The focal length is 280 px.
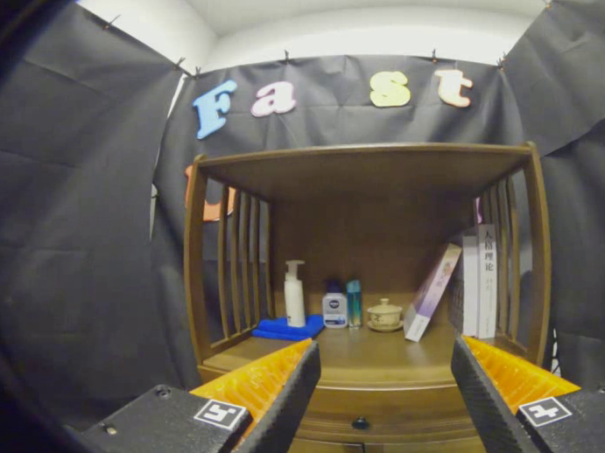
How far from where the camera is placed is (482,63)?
110.1 cm

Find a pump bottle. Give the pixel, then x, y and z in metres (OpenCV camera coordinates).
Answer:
(293,294), at (-0.026, 0.182, 0.653)

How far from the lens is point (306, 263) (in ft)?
2.409

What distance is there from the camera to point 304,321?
64.8 centimetres

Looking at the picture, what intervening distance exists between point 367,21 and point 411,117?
1.156 metres

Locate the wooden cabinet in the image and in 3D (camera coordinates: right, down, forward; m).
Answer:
(365, 338), at (0.125, 0.281, 0.563)

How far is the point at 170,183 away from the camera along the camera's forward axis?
1251mm

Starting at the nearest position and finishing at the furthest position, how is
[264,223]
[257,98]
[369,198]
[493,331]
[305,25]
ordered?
[493,331]
[369,198]
[264,223]
[257,98]
[305,25]

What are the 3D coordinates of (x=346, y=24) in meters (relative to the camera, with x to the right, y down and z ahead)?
(0.157, -1.643, 1.474)

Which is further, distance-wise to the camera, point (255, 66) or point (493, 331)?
point (255, 66)

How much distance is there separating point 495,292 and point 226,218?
565 millimetres

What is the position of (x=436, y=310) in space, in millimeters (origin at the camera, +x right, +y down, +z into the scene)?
(326, 249, 623)

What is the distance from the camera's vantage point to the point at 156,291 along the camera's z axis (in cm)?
113.8

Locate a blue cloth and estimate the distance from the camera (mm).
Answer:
[287,328], 589 mm

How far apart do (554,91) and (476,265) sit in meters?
0.958

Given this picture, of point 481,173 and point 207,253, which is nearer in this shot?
point 481,173

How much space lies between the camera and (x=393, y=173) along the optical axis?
1.584 feet

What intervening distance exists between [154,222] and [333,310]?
1.002 metres

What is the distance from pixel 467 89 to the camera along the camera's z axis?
3.571 feet

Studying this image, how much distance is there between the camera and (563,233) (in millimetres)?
672
